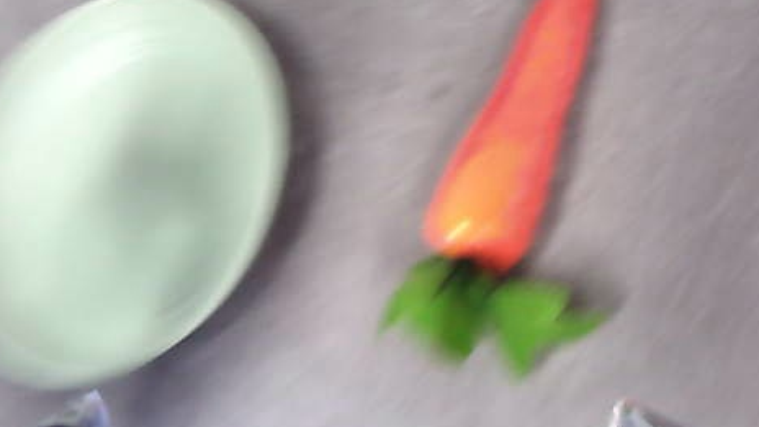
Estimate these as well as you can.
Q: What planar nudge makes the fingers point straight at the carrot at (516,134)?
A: 6.0 centimetres to the right, 2.0 centimetres up.
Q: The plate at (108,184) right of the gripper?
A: No.
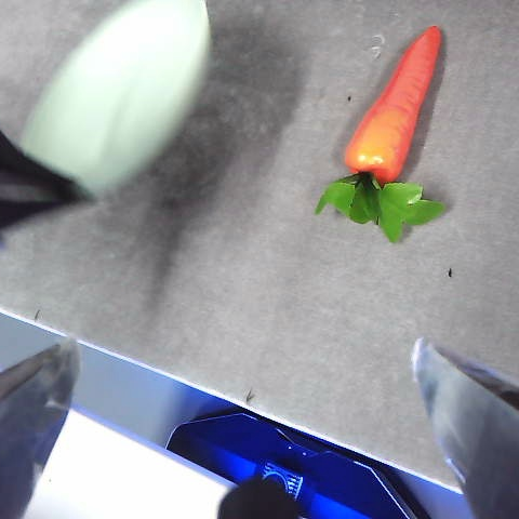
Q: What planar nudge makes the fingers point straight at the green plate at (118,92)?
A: 10.3 centimetres to the left, 5.5 centimetres up.
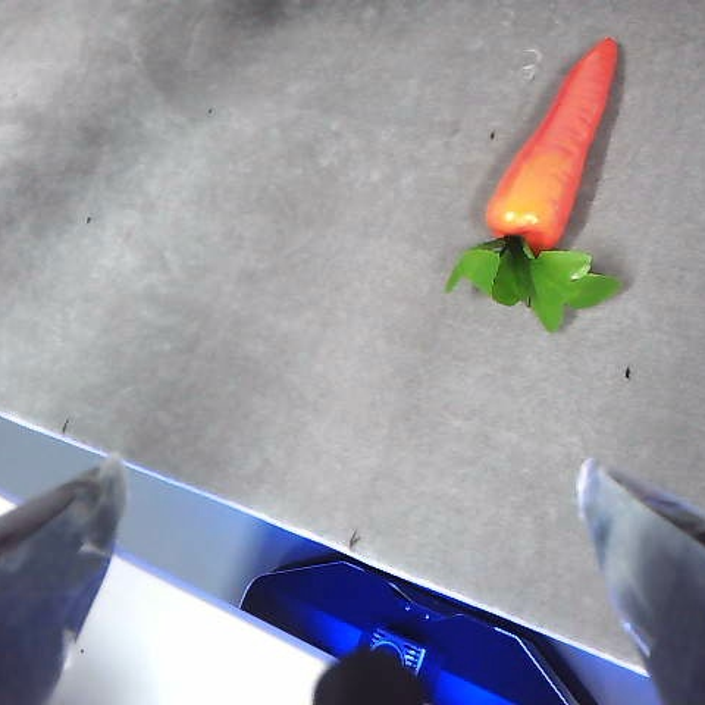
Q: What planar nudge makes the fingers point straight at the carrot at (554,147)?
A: 10.5 centimetres to the right, 4.5 centimetres up.
